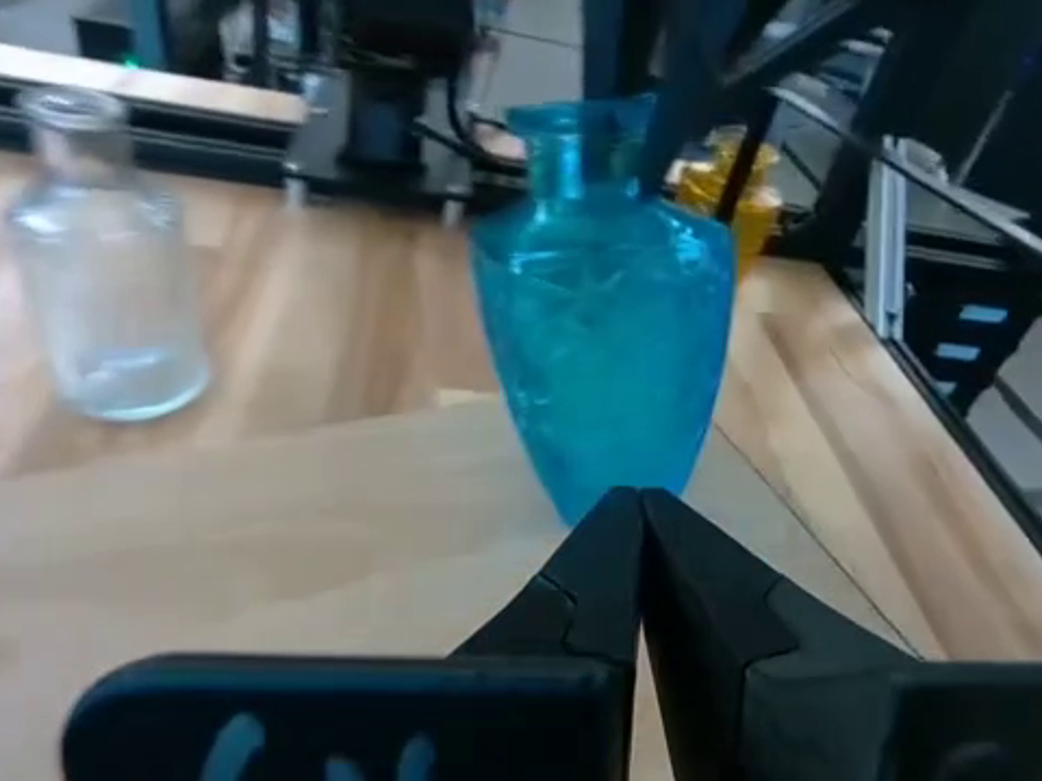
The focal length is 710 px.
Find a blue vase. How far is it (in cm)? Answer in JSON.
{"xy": [600, 263], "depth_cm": 18.9}
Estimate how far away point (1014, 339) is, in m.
0.666
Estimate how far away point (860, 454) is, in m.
0.402
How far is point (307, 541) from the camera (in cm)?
22.6
